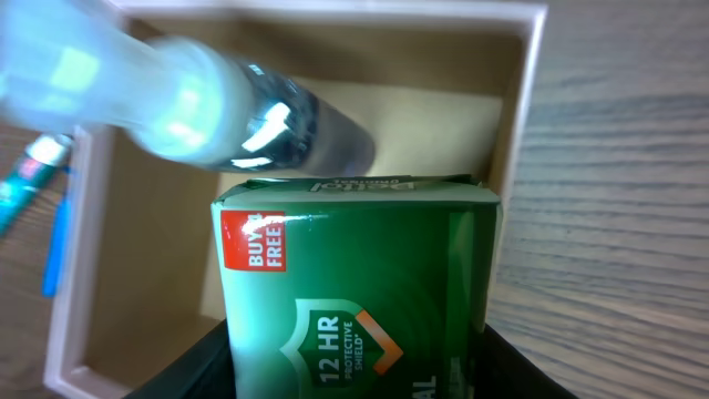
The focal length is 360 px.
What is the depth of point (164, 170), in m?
0.212
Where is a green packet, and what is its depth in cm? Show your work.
Location: (356, 255)
Edges: (224, 290), (488, 286)
Size in pixels = sqrt((488 - 224)^2 + (290 - 286)^2) = 264 px
Actual size ≈ 4.8 cm
Distance = focal length * actual size / size in pixels = 360 * 4.8 / 264 = 6.5 cm
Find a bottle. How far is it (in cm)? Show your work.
Location: (217, 114)
Edges: (172, 159), (199, 43)
Size in pixels = sqrt((199 - 172)^2 + (159 - 43)^2) = 119 px
Actual size ≈ 4.0 cm
Distance = focal length * actual size / size in pixels = 360 * 4.0 / 119 = 12.1 cm
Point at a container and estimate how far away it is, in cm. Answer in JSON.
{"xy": [419, 65], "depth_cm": 17.5}
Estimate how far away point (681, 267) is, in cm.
18.1
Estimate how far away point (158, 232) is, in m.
0.216
